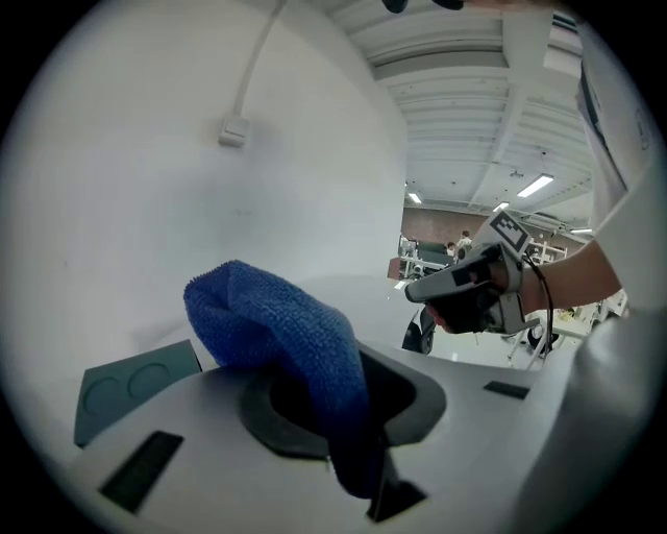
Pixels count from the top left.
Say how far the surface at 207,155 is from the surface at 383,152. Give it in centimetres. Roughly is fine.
Just about 131 centimetres.
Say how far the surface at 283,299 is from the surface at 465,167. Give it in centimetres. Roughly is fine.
Just about 371 centimetres.
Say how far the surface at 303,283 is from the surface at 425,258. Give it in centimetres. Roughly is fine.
Just about 333 centimetres.
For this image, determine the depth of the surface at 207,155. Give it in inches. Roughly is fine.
Its depth is about 13 inches.
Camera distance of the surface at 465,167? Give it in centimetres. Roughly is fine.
I'd estimate 213 centimetres.
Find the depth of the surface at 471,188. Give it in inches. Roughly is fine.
Around 113 inches.
